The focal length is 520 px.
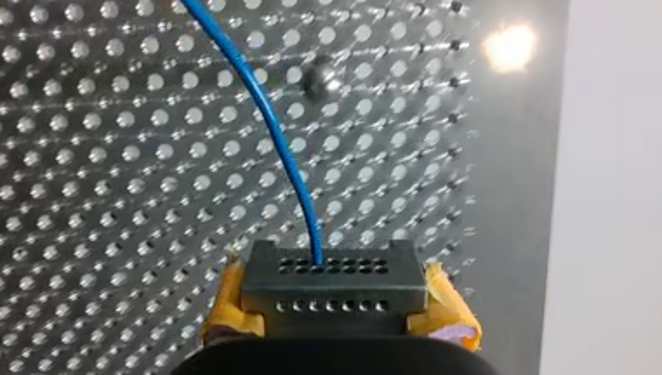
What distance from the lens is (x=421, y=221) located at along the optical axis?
1.062 feet

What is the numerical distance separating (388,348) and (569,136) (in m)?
0.273

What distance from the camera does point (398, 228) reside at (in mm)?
325

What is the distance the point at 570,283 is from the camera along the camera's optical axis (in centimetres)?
33.7

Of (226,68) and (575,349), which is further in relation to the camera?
(575,349)

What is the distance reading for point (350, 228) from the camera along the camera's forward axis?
32.5cm

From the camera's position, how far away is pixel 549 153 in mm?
313

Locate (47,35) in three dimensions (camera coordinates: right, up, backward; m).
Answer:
(-0.160, 0.086, -0.299)

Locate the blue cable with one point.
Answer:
[270, 115]

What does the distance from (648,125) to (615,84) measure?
0.033 m

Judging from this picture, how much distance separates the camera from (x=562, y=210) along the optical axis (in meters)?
0.326

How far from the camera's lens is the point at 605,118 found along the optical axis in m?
0.313

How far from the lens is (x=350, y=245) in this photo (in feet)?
1.074

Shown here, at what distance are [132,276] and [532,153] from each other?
259 mm

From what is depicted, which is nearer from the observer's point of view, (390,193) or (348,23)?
(348,23)

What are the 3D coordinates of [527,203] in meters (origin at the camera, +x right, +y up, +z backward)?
(0.119, -0.010, -0.321)

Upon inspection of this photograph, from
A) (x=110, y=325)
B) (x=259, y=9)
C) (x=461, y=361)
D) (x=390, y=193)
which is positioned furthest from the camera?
(x=110, y=325)

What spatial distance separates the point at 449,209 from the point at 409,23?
0.112 meters
